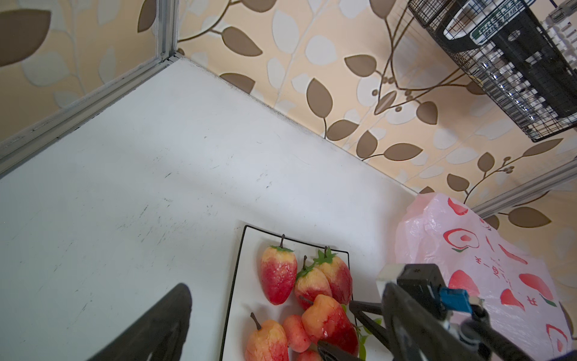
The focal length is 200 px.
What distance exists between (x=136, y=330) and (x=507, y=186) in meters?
1.046

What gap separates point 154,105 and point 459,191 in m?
0.992

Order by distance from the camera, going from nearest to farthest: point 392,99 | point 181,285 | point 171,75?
point 181,285
point 171,75
point 392,99

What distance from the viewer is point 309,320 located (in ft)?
0.826

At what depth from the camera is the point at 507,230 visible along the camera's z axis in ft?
2.339

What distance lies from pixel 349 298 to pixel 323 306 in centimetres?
11.0

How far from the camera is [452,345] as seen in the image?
60 millimetres

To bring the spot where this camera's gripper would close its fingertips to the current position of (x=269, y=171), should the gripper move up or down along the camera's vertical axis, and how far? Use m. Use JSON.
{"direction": "up", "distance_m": 0.069}

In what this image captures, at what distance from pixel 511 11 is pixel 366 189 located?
41.2 centimetres

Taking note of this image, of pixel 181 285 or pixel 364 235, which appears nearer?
pixel 181 285

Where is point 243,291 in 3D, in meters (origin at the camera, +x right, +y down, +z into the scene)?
(-0.064, 0.149, 0.288)

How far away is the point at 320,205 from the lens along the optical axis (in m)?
0.471

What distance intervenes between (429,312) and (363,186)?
0.447 meters

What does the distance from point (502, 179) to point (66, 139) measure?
3.752 feet

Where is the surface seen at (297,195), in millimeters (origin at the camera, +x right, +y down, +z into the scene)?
(22, 32, 455)

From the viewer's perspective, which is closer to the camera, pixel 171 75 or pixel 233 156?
pixel 233 156

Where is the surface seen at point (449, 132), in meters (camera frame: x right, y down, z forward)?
(0.491, -0.137, 0.611)

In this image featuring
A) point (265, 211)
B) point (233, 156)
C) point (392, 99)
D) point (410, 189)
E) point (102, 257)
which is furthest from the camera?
point (410, 189)

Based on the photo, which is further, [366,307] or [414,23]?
[414,23]

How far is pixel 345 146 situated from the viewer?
0.694 m

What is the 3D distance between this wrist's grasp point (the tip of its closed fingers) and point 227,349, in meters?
0.220

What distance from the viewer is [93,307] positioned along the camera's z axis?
0.718 feet

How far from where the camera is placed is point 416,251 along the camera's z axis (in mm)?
447

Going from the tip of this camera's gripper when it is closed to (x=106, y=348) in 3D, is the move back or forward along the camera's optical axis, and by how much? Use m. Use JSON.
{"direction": "back", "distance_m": 0.034}

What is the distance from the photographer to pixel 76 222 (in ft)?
0.824

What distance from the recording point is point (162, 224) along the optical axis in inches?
11.59

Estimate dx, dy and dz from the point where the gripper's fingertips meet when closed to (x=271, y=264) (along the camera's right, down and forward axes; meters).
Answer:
(-0.023, 0.060, 0.191)
